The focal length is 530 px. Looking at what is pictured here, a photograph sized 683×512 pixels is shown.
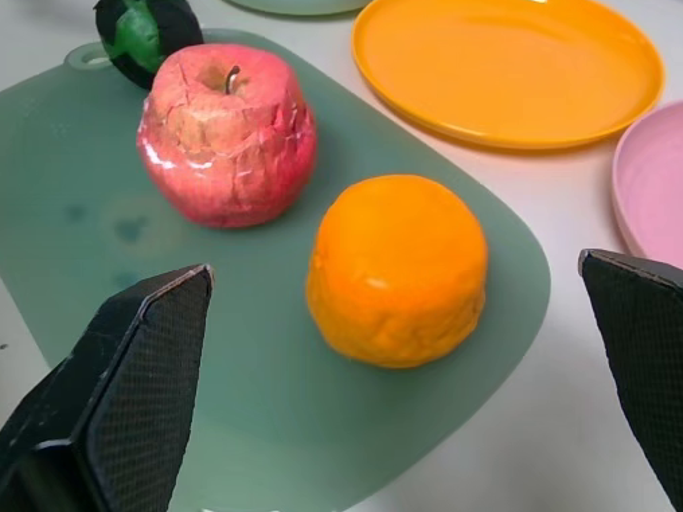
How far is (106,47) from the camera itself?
0.959 feet

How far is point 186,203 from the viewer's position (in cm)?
22.1

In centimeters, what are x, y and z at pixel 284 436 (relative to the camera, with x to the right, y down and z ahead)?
(-2.0, 6.4, 18.8)

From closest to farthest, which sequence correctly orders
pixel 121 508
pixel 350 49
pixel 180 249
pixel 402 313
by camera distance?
pixel 121 508 < pixel 402 313 < pixel 180 249 < pixel 350 49

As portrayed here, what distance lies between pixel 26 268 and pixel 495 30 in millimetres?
330

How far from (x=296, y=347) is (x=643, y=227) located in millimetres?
172

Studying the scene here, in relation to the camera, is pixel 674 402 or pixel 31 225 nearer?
pixel 674 402

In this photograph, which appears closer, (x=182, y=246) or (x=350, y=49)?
(x=182, y=246)

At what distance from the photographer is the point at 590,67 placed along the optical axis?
33.5 centimetres

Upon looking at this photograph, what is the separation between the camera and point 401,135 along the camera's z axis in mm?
298

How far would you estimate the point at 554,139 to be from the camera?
28.1cm

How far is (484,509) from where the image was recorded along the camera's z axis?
0.569ft

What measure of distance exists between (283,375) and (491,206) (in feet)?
0.435

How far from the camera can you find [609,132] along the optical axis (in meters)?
0.281

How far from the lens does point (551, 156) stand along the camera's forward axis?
287 mm

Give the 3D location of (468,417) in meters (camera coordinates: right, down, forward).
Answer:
(0.046, 0.058, 0.192)

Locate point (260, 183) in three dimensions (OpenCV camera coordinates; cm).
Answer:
(-3.3, -3.0, 21.7)

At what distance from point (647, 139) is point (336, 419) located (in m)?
0.222

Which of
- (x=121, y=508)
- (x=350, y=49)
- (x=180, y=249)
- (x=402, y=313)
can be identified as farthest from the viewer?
(x=350, y=49)

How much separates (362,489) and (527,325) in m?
0.092

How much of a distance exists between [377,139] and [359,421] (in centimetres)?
16.2

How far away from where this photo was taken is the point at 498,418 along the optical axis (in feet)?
0.628

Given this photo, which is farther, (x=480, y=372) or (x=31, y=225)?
(x=31, y=225)
